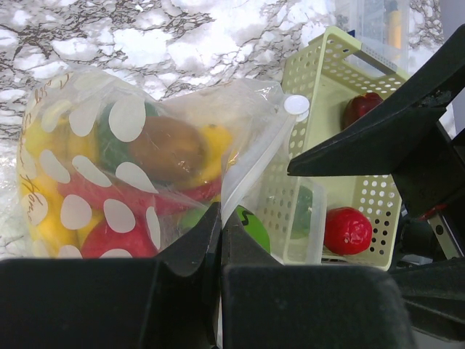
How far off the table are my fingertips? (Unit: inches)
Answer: ~7.8 in
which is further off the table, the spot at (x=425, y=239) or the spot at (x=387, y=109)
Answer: The spot at (x=387, y=109)
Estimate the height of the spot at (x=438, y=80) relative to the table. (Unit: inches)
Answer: ~10.0 in
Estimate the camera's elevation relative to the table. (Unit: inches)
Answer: ~13.1 in
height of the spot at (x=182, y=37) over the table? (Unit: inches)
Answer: ~0.0 in
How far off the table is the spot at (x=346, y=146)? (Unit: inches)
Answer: ~8.4 in
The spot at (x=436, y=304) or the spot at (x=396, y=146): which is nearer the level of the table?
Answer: The spot at (x=396, y=146)
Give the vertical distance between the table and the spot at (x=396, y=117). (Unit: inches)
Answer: ~9.3 in
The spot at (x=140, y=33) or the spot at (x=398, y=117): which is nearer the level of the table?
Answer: The spot at (x=140, y=33)
